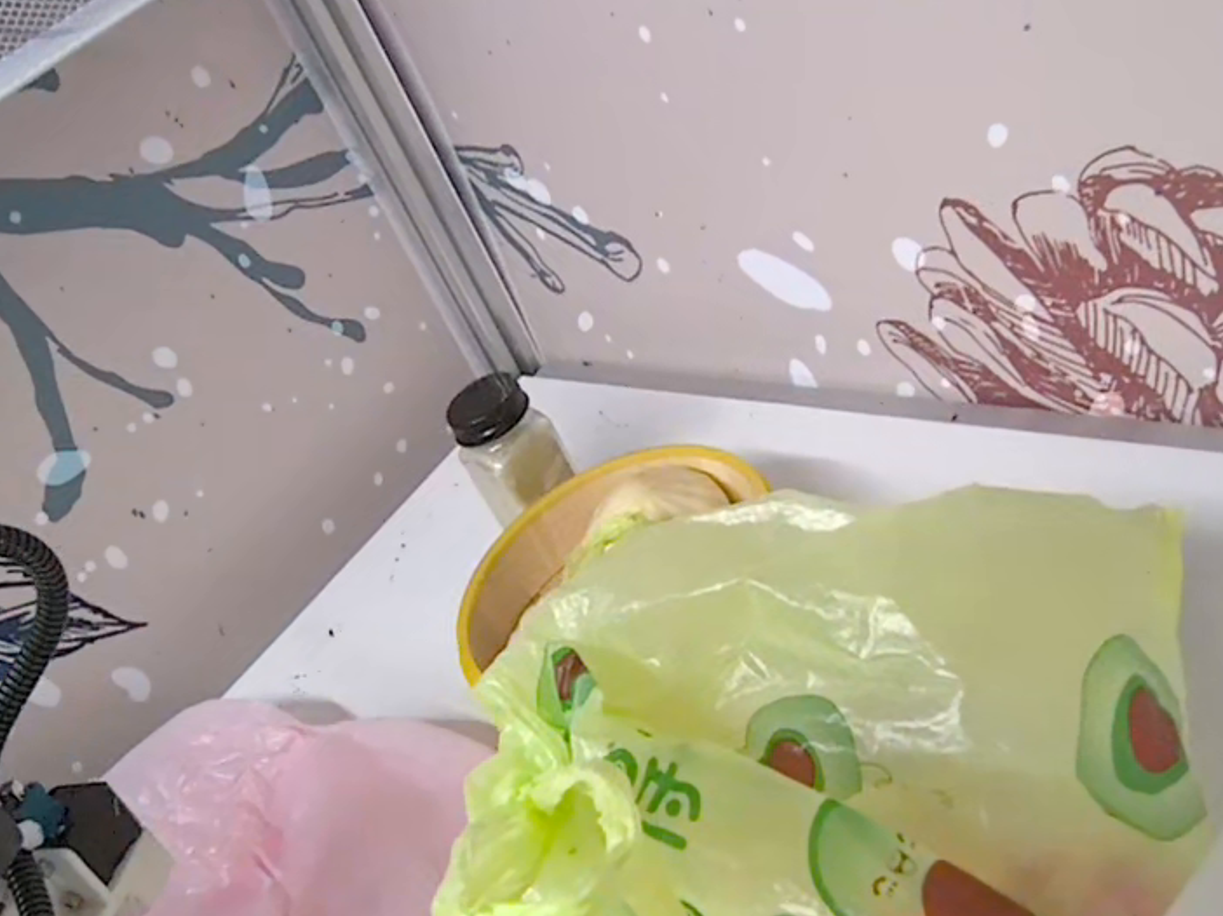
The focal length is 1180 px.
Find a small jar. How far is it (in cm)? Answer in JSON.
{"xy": [506, 437], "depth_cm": 60.7}
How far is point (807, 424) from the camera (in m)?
0.675
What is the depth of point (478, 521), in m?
0.743
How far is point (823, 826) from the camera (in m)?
0.296
